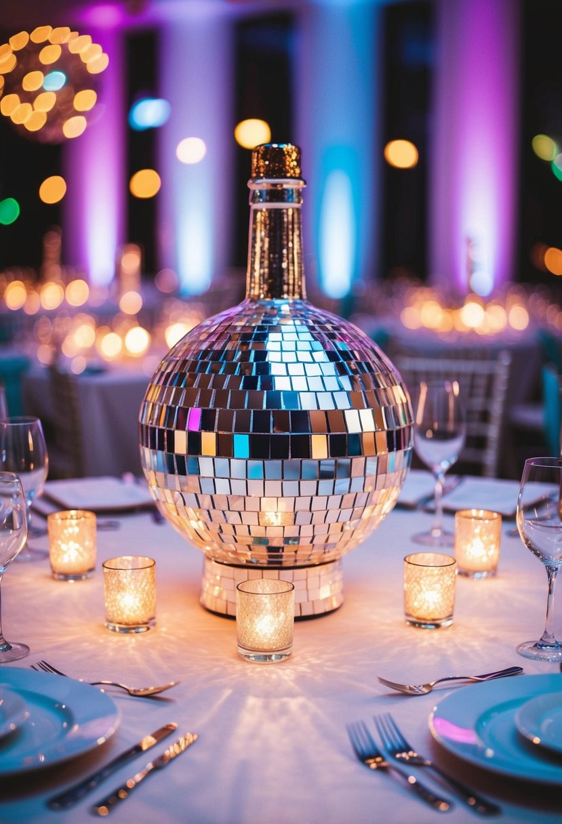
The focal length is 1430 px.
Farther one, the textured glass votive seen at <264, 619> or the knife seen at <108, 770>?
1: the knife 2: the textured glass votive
2
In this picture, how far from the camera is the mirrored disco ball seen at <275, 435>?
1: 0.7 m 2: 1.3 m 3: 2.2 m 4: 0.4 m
2
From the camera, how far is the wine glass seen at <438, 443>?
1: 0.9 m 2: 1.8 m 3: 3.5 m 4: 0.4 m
2
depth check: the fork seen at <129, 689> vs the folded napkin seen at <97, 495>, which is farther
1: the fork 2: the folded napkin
2
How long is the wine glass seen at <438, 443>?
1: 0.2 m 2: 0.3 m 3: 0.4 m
1
